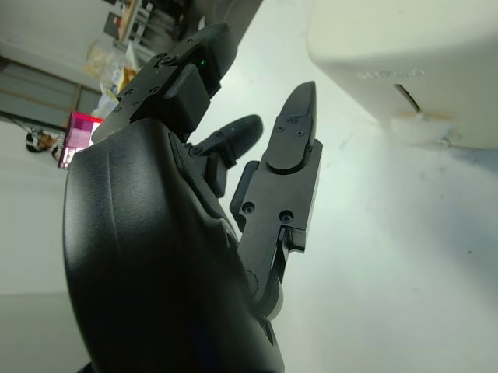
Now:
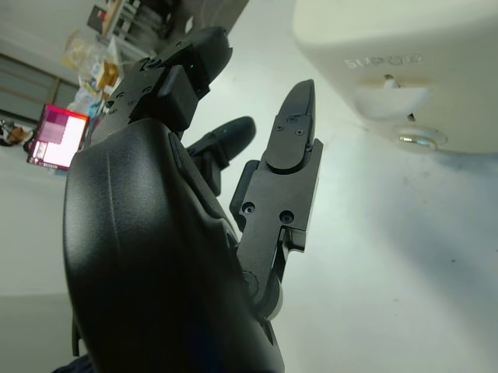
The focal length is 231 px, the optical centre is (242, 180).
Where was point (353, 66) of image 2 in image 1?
[364, 77]
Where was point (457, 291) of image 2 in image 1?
[473, 280]
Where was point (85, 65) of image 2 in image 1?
[106, 73]
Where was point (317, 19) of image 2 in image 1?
[330, 37]
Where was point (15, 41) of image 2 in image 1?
[37, 52]
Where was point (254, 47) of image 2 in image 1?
[268, 49]
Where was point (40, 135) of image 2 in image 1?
[68, 141]
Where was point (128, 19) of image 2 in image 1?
[142, 23]
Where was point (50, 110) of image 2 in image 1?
[76, 118]
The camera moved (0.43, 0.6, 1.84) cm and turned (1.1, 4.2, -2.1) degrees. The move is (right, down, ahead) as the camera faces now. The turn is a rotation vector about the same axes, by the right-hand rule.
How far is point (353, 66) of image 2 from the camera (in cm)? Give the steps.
Match in image 1: (364, 77)
Lens distortion: small
Without the rotation = (364, 77) rotated by (-1.1, -4.2, 2.1) degrees = (346, 90)
Shift in y = 90 - 66 = 24 px
Pixels from centre = 90 - 180 = -90 px
Depth = (focal length · move down - pixels from centre · move ahead) / shift = (231 · 0.6 - (-90) · 1.84) / 24 = (138.6 - (-165.6)) / 24 = 304.2 / 24 = 12.7 cm
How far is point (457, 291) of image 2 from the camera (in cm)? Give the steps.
Match in image 1: (473, 280)
Lens distortion: too large to triangulate
Depth by eye ≈ 17.3 cm
